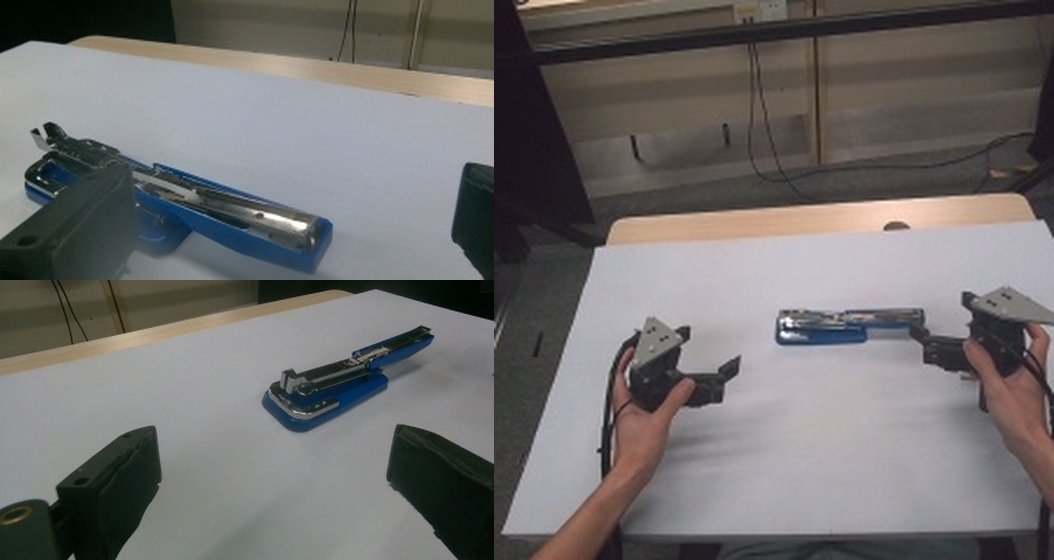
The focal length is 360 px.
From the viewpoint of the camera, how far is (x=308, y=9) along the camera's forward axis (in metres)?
1.398

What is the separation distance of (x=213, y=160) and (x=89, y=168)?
83 mm

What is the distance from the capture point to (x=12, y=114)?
0.363 m

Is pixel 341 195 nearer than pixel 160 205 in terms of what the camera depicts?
No

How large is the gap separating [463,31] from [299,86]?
3.870ft

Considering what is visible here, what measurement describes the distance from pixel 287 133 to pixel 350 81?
153 mm

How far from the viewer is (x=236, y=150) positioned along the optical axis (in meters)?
0.272

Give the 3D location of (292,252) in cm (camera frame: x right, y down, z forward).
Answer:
(1.9, 4.8, 14.9)

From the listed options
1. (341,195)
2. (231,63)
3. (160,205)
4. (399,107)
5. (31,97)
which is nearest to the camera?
(160,205)

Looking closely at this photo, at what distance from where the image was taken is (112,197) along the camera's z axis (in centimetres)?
7.9

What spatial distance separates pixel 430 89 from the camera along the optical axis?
1.186ft

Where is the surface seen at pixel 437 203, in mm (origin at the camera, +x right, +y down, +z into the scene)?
(113, 38, 205)

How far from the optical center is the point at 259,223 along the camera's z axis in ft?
0.526

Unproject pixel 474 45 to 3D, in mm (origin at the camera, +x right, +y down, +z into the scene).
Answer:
(807, -335, 1238)

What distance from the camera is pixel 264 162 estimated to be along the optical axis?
0.257 metres

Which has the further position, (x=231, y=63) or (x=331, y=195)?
(x=231, y=63)

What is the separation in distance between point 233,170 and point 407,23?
1.280 m

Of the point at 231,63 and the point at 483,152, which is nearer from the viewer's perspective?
the point at 483,152

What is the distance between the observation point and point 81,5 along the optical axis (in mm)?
996

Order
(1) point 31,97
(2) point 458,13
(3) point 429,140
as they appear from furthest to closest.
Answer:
1. (2) point 458,13
2. (1) point 31,97
3. (3) point 429,140

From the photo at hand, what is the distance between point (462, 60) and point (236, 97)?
125.7cm

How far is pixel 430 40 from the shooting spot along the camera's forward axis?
1.291 metres
